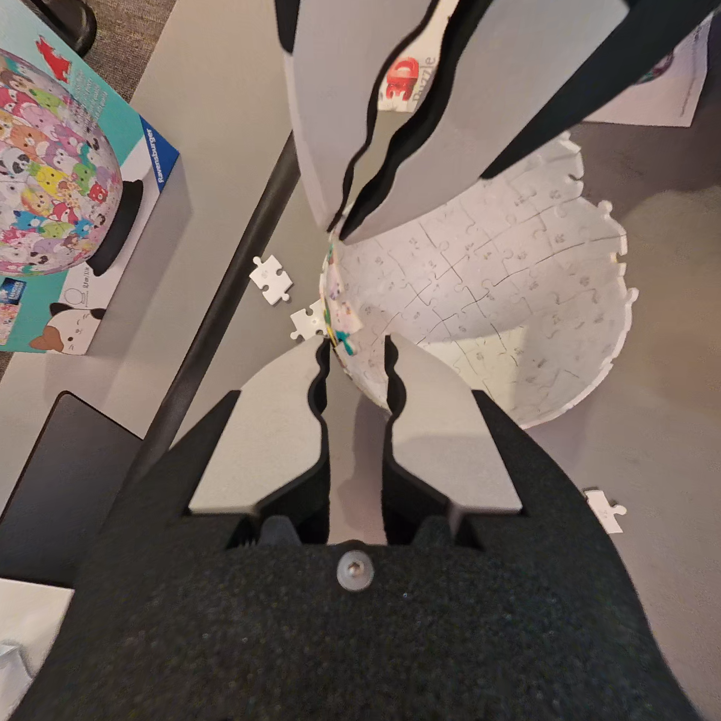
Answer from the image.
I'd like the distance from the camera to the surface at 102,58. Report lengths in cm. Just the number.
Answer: 109.9
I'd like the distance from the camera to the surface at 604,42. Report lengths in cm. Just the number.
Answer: 6.5
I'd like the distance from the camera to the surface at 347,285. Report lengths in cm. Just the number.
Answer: 16.2
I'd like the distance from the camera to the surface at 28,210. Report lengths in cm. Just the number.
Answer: 18.8
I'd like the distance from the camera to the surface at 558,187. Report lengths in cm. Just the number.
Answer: 13.4
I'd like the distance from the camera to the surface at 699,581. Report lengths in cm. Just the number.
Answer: 17.7
